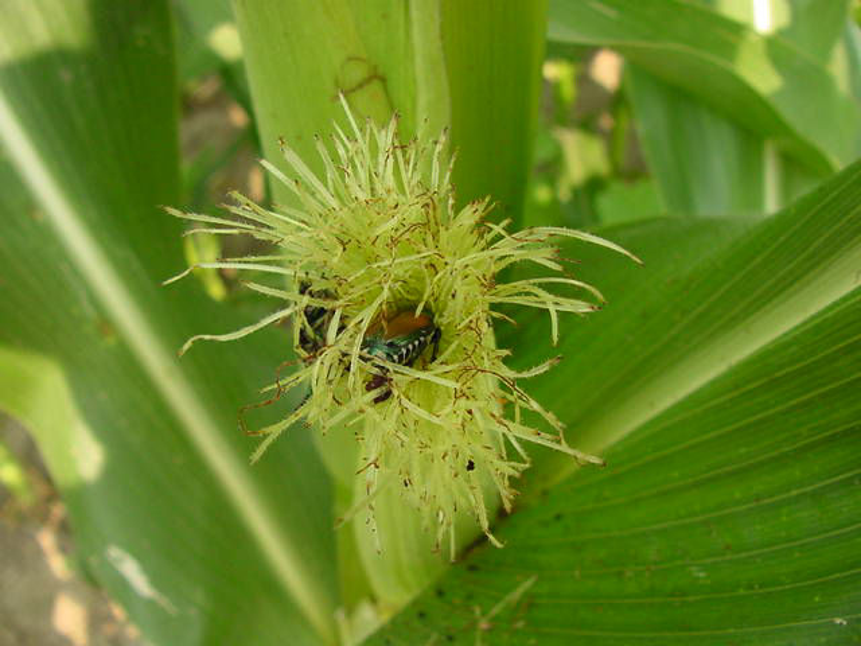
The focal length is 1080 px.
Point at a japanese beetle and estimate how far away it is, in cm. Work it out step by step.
Pixel: (400, 343)
Opposite edges: (365, 388), (428, 314)
Size in the image = √((428 - 365)² + (388 - 314)²) = 97 px
Physical size ≈ 1.2 cm
Depth = focal length × physical size / size in the image = 1080 × 1.2 / 97 = 13.4 cm
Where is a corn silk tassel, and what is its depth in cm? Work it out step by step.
Pixel: (380, 279)
Opposite edges: (319, 141), (497, 541)
Size in the image = √((497 - 319)² + (541 - 141)²) = 438 px
Physical size ≈ 5.4 cm
Depth = focal length × physical size / size in the image = 1080 × 5.4 / 438 = 13.3 cm
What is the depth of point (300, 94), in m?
0.144
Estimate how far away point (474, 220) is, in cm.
13.1
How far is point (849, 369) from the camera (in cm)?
14.4
